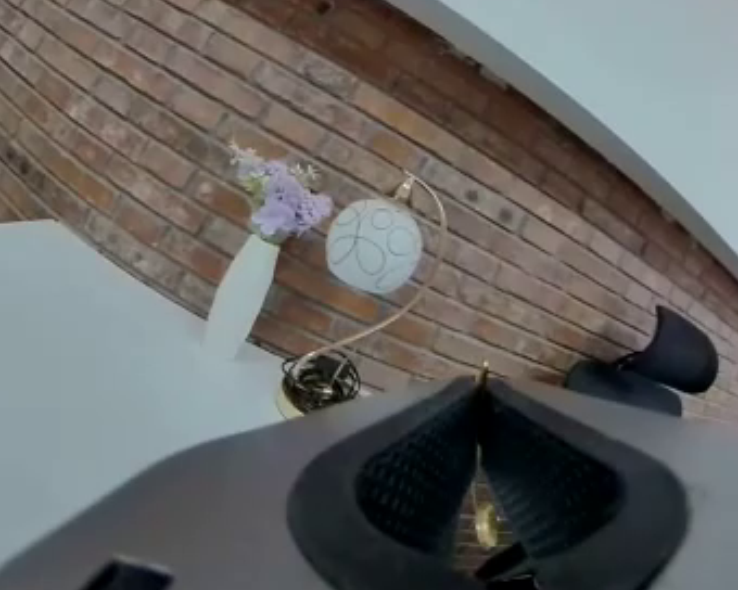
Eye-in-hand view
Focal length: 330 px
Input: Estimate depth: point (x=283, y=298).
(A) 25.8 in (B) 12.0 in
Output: A
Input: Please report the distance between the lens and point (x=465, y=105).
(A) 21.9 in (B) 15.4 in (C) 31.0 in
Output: A
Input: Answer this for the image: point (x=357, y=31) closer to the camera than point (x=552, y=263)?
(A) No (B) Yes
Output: B
